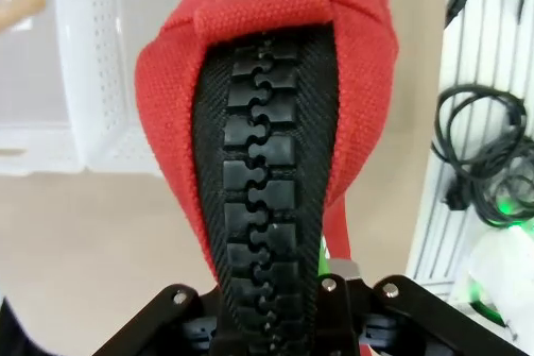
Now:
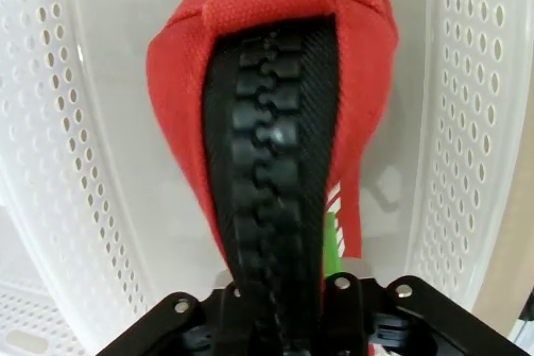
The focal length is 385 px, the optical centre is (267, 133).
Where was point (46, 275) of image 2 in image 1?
[61, 19]
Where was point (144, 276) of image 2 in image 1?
[121, 77]
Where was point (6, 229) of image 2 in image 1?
[12, 56]
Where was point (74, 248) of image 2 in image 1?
[83, 13]
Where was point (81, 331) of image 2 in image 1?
[71, 79]
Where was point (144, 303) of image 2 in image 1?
[118, 101]
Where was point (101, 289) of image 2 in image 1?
[91, 59]
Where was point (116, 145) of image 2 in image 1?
out of view
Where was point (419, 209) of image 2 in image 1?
hidden
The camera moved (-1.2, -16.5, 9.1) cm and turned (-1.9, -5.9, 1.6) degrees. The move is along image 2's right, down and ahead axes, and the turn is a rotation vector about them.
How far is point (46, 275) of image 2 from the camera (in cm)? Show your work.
Same point in image 1: (61, 19)
Lens distortion: too large to triangulate
Estimated depth ≈ 17.2 cm
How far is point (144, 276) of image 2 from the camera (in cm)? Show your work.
Same point in image 1: (121, 77)
Lens distortion: too large to triangulate
Estimated depth ≈ 26.0 cm
